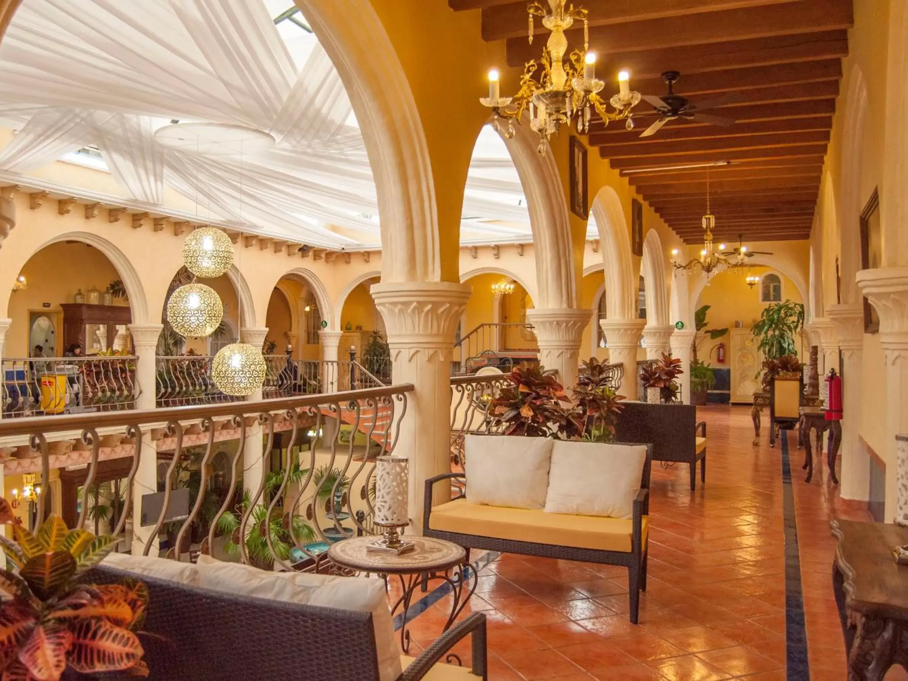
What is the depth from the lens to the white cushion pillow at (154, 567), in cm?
188.4
